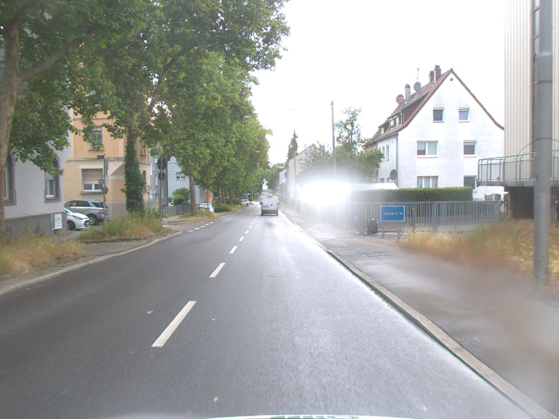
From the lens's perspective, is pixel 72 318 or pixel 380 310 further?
pixel 380 310

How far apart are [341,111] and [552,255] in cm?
4076

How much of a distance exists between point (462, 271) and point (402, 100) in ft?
162

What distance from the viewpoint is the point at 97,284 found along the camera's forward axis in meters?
10.9

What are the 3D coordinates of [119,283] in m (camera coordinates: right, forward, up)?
(-3.15, 11.15, -1.39)

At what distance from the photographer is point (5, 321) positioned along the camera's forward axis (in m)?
7.56

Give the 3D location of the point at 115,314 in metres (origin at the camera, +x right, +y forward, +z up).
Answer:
(-2.33, 8.05, -1.42)

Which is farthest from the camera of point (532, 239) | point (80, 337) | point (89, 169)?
point (89, 169)

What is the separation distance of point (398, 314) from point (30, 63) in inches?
533

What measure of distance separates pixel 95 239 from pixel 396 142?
31.6m

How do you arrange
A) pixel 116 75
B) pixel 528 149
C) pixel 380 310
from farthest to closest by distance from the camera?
pixel 528 149 > pixel 116 75 > pixel 380 310

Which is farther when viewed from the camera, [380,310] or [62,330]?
[380,310]

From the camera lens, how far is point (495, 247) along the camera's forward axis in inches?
465

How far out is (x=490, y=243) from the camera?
1192 centimetres

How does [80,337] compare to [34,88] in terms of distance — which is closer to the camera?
[80,337]

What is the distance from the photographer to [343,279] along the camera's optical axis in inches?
466

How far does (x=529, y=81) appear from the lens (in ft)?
83.1

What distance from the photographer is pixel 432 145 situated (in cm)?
4812

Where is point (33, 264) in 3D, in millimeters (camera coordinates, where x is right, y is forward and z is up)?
(-5301, 12220, -1119)

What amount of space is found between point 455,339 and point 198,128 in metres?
39.2

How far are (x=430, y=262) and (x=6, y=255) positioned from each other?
9657 mm

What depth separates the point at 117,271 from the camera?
12932 millimetres

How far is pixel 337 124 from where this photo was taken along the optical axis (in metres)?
48.7
